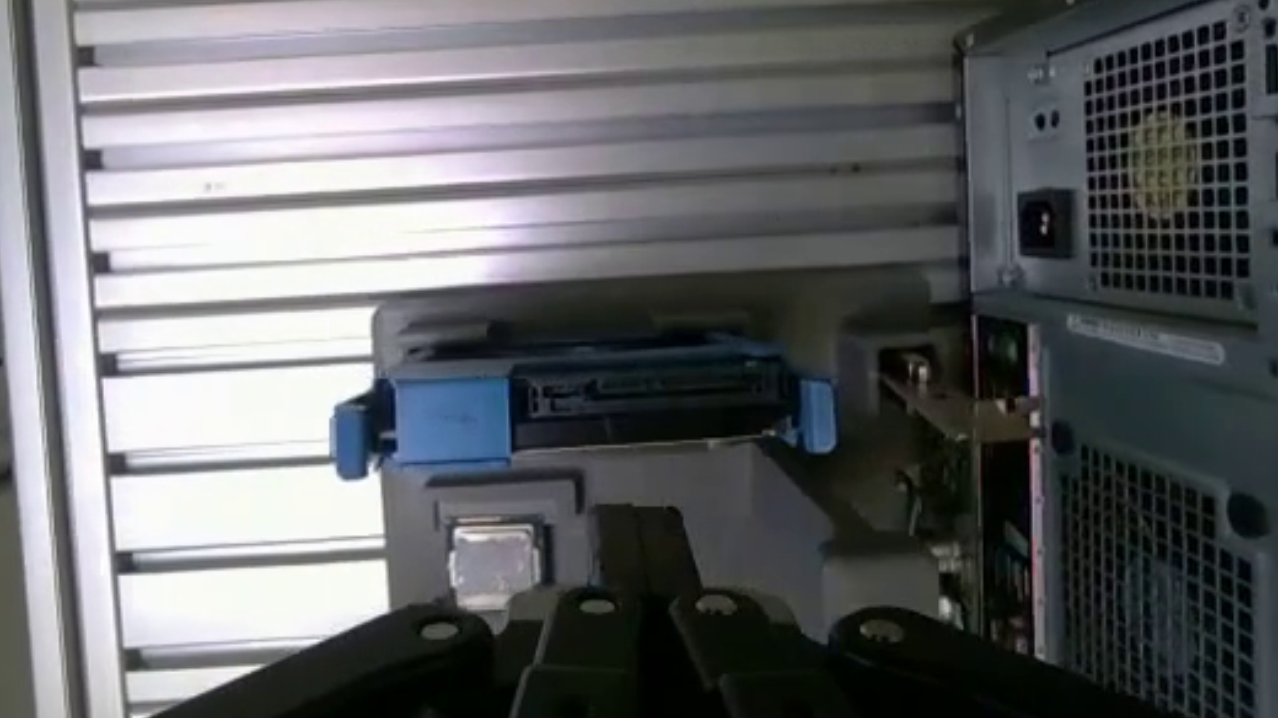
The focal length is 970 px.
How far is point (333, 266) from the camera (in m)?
0.38
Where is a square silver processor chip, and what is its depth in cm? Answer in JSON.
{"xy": [497, 554], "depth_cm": 36.4}
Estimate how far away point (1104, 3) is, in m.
0.28
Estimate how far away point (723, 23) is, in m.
0.38
